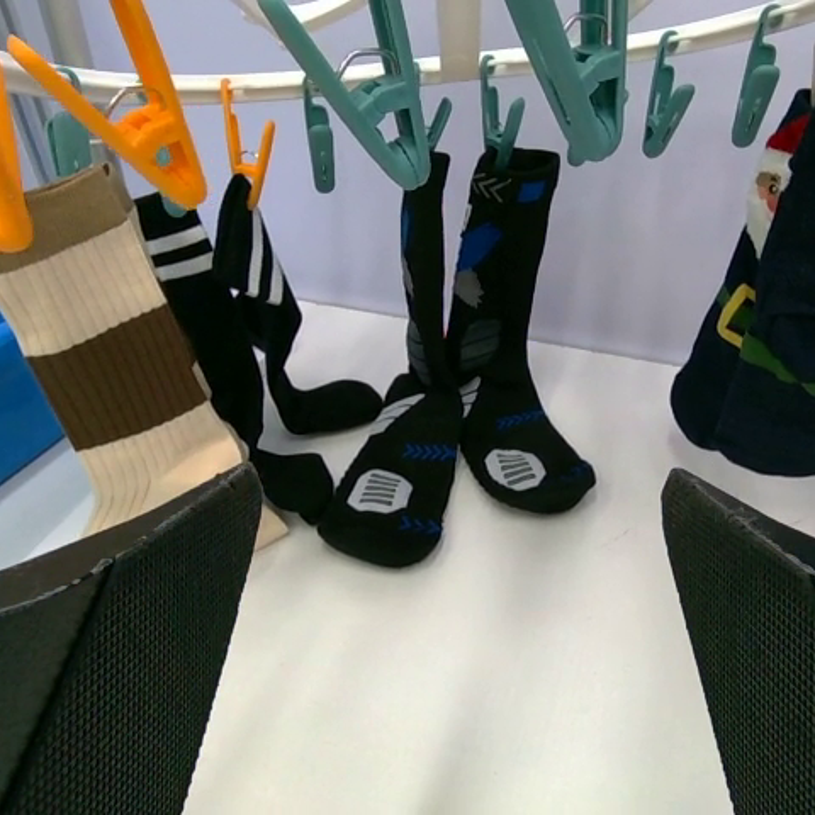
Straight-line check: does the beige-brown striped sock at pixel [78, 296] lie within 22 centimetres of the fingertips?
no
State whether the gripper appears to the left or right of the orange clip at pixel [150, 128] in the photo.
right
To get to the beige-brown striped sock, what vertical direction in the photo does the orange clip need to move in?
down
